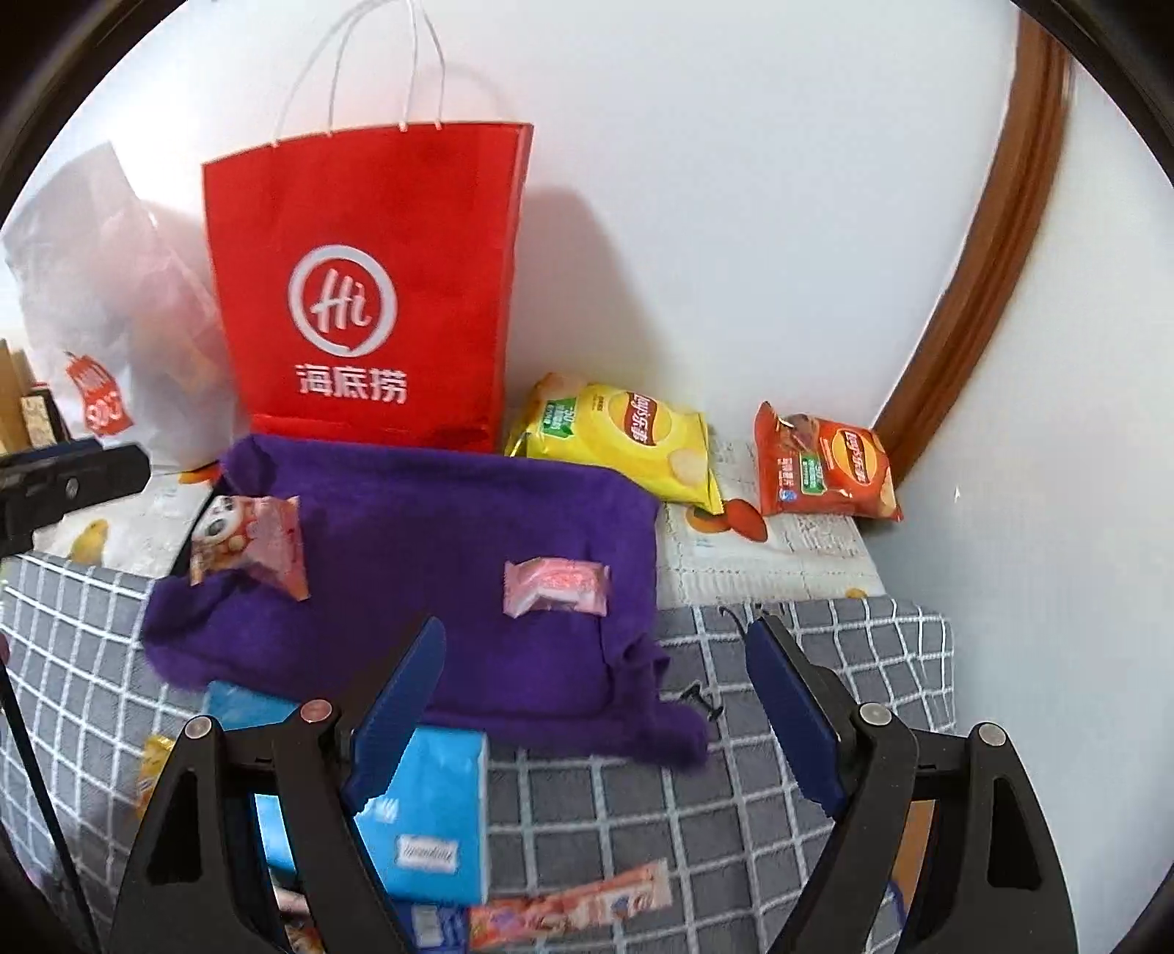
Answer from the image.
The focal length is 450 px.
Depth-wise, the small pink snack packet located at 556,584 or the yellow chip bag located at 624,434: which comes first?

The small pink snack packet.

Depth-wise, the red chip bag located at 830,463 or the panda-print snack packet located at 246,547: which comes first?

The panda-print snack packet.

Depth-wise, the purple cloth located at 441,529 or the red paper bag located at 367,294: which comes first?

The red paper bag.

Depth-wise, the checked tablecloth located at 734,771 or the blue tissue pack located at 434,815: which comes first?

The blue tissue pack.

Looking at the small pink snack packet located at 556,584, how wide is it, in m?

0.034 metres.

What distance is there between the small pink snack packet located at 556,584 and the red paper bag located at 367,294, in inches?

8.8 inches.

